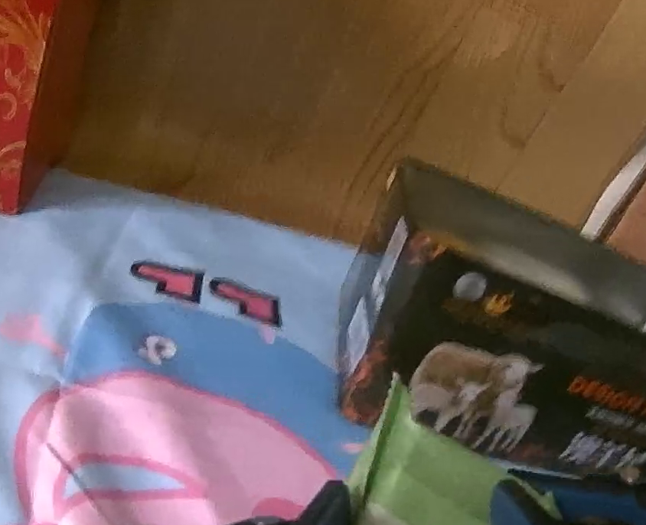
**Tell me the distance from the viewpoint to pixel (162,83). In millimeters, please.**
about 366mm

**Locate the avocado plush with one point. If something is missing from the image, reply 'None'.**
None

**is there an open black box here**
yes

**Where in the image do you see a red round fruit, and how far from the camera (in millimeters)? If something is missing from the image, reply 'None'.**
None

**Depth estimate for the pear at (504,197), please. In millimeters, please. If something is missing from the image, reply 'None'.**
None

